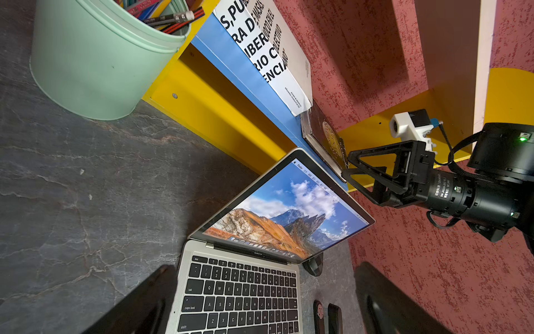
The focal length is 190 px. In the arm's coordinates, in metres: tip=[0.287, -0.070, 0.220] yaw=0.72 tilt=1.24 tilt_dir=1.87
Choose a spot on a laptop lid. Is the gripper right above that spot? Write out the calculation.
Laptop lid: at (293, 213)
Going straight down, the gripper lands at: (120, 285)
Gap right in the image ≈ 0.165 m
Gap up in the image ≈ 0.091 m
Image right, in the arm's axes = (cos(yaw), sin(yaw)) = (cos(0.72), sin(0.72)) = (0.752, 0.659)
Image up, in the arm's axes = (-sin(yaw), cos(yaw)) = (-0.659, 0.752)
Move = gap right × image right + gap up × image up = 0.165 × (0.752, 0.659) + 0.091 × (-0.659, 0.752) = (0.064, 0.177) m
Goal = tip + move = (0.287, -0.070) + (0.064, 0.177) = (0.351, 0.107) m
Distance to move = √(0.064² + 0.177²) = 0.188 m
Lined up (within 0.02 m)? 0.188 ≥ 0.02, so no
